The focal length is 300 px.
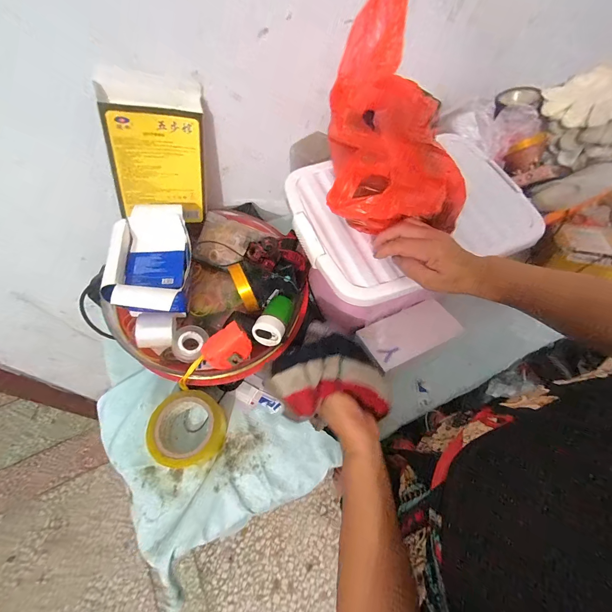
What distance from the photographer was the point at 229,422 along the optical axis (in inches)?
19.53

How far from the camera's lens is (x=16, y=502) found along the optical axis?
41.71 inches

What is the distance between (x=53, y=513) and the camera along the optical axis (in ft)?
3.358

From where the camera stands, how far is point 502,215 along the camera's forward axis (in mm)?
483

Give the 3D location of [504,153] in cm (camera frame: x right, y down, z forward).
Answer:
(36.0, -27.6, 53.7)

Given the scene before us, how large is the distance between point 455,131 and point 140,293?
24.21 inches

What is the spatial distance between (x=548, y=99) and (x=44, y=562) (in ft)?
5.973

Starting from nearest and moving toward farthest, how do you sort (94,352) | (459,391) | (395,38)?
(395,38)
(459,391)
(94,352)

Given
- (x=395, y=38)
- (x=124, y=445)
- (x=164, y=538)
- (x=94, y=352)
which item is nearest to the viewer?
(x=395, y=38)

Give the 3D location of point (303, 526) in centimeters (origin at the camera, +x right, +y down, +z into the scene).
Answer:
(-0.9, 76.6, 102.9)

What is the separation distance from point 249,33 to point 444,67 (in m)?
0.435

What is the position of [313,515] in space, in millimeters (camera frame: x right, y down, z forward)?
(26, 742, 1051)

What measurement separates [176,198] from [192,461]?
431 millimetres

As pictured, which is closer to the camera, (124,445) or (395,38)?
(395,38)

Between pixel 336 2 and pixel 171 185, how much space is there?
1.236ft

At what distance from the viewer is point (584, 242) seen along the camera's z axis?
653mm

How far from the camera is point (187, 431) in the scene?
1.611 ft

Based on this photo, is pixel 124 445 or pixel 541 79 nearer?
pixel 124 445

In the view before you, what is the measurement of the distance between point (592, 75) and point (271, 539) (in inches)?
57.29

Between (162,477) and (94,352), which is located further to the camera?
(94,352)

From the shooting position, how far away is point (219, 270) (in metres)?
0.559

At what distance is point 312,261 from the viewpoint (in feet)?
1.429

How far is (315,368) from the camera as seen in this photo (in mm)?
368
